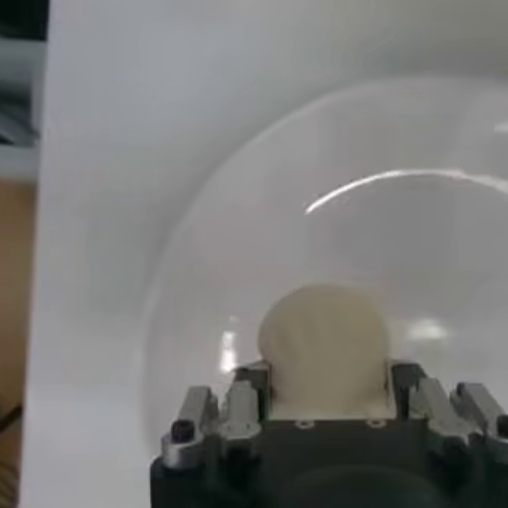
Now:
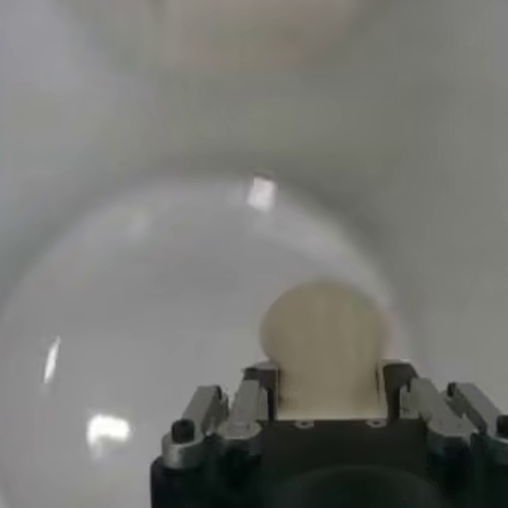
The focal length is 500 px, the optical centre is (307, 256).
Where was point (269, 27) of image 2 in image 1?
out of view
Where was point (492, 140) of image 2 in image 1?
out of view
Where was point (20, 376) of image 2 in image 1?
[189, 316]
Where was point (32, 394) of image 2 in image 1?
[201, 341]
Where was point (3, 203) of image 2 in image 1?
[190, 92]
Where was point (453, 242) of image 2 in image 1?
out of view
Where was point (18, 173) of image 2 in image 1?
[212, 53]
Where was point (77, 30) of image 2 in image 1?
out of view
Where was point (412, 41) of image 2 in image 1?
out of view
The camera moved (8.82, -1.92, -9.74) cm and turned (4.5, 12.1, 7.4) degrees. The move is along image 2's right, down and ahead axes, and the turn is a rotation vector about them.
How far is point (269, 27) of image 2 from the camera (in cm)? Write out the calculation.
In image 1: out of view, so can't triangulate
Estimated depth: about 39.1 cm
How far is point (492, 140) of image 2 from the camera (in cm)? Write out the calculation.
In image 1: out of view, so can't triangulate
Estimated depth: about 41.7 cm
